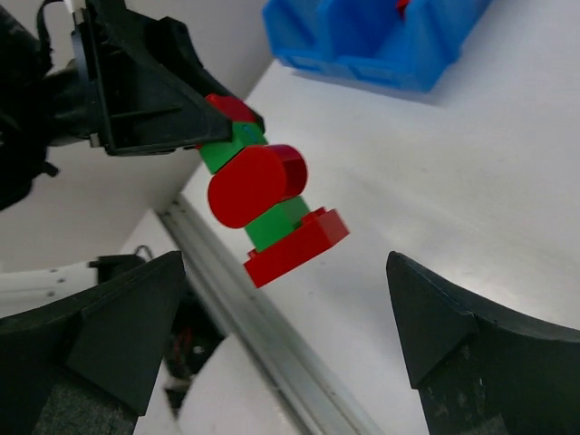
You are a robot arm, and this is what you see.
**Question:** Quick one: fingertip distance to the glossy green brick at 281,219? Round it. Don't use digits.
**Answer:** Six centimetres.

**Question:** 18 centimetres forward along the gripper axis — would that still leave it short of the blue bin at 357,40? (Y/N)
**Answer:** Y.

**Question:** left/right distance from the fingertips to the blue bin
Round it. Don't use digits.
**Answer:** Right by nine centimetres.

